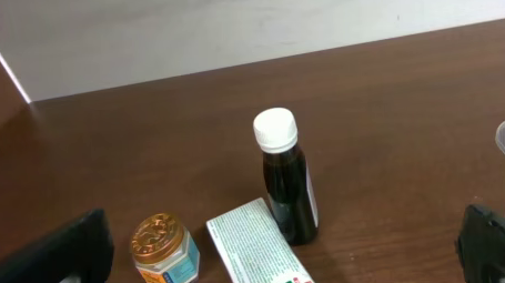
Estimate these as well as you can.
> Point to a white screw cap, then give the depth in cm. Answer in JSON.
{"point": [276, 130], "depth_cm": 24.9}
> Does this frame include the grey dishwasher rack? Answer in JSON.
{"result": false}
